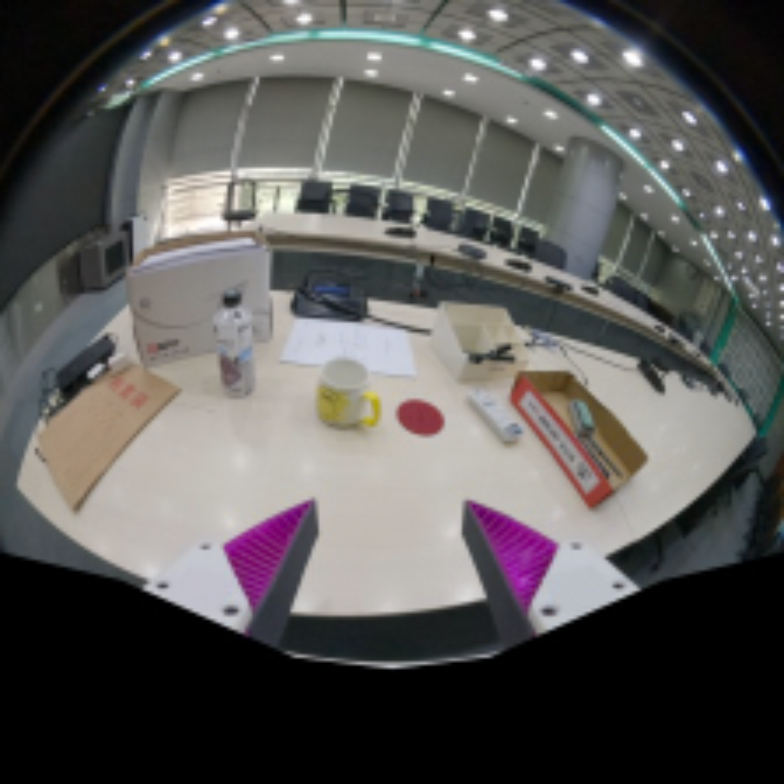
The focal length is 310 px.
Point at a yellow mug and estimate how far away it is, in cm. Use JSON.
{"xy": [344, 393], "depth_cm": 45.7}
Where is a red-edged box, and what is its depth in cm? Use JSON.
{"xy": [617, 456], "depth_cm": 58.7}
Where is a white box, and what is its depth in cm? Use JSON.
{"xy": [176, 288], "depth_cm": 44.8}
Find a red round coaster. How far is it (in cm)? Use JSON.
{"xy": [421, 418], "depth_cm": 56.7}
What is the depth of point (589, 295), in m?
2.186
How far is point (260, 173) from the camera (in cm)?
363.2
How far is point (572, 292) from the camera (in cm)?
204.2
